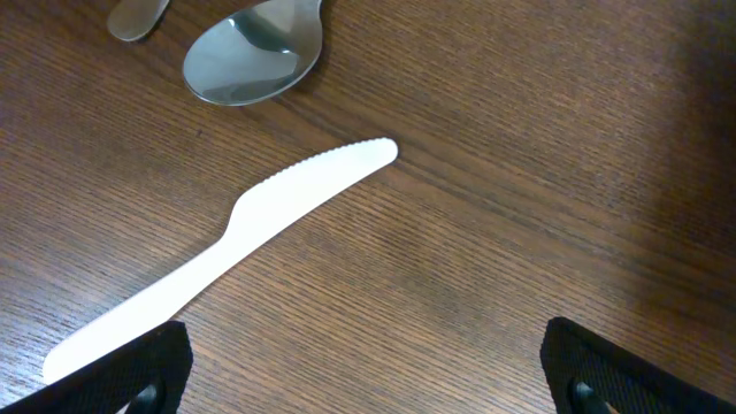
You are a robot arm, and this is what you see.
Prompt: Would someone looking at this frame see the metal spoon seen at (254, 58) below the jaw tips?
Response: No

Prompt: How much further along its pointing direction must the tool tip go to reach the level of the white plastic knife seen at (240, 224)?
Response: Around 0.07 m

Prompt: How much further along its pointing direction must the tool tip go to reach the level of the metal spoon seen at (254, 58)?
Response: Around 0.09 m

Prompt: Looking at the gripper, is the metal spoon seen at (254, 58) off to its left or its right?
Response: Left

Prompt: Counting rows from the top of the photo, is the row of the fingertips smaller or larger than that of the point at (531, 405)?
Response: Smaller

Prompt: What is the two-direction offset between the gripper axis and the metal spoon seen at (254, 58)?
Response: 0.05 m to the left; 0.06 m up

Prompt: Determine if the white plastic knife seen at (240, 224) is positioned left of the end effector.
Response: Yes

